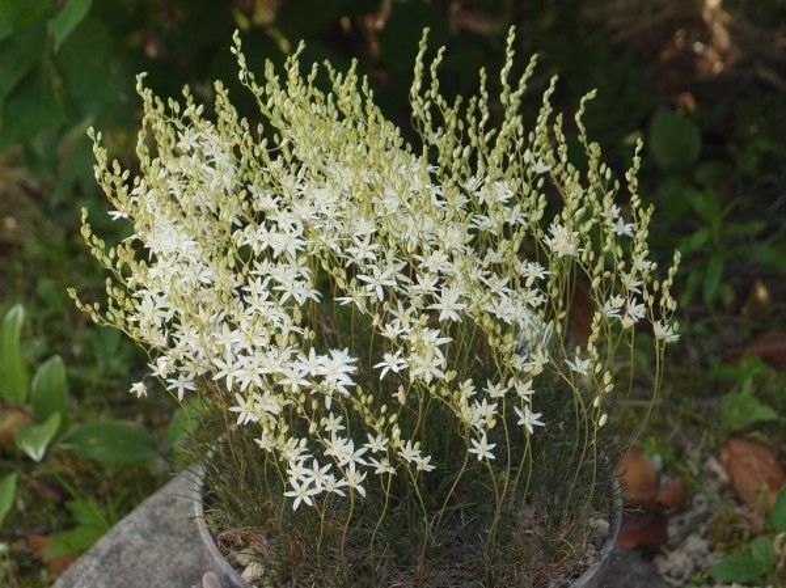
the thin green leaf at (x=112, y=441) distance from lens (millimetres): 949
the thin green leaf at (x=112, y=441) grip opening (millimetres): 22
